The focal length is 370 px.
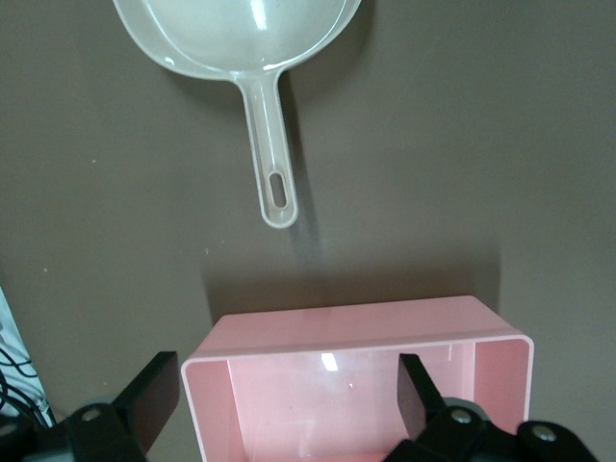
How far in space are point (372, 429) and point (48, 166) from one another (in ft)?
1.624

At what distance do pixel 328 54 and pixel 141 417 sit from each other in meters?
0.344

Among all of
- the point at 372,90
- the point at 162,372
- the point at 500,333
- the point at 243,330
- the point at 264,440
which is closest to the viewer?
the point at 162,372

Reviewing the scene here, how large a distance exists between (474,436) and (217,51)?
14.73 inches

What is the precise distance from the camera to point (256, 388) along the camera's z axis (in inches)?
18.47

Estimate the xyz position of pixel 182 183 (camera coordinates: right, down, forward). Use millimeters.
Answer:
(-138, -56, 399)

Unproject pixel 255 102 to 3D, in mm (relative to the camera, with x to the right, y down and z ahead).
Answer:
(-47, -112, 314)

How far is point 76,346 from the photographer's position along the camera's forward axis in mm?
459

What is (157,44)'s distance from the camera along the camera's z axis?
34.3 centimetres

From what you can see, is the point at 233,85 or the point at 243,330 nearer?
the point at 233,85

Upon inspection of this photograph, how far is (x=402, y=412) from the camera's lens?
0.142 meters

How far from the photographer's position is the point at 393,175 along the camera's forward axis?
0.390 meters

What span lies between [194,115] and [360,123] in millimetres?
169

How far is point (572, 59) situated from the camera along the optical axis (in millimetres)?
355

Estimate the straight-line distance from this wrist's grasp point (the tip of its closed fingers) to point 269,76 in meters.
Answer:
0.245

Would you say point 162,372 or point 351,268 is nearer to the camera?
point 162,372

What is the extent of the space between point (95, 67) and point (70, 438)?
0.384 metres

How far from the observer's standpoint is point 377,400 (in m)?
0.469

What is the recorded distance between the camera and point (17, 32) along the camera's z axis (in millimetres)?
363

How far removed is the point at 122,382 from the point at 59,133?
308mm

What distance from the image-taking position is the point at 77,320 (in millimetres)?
449

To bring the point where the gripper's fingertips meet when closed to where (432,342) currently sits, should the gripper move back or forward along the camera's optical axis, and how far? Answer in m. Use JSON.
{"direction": "forward", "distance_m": 0.167}

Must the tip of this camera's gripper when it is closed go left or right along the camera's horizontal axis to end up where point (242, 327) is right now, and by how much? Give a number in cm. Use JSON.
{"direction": "left", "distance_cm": 6.4}

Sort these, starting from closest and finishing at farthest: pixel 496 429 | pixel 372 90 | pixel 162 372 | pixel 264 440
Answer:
pixel 496 429 → pixel 162 372 → pixel 372 90 → pixel 264 440

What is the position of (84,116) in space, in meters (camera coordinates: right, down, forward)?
(-0.235, -0.122, 0.383)

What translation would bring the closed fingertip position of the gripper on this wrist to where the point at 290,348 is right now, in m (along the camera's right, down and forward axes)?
(-0.009, 0.044, 0.183)

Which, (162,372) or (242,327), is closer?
(162,372)
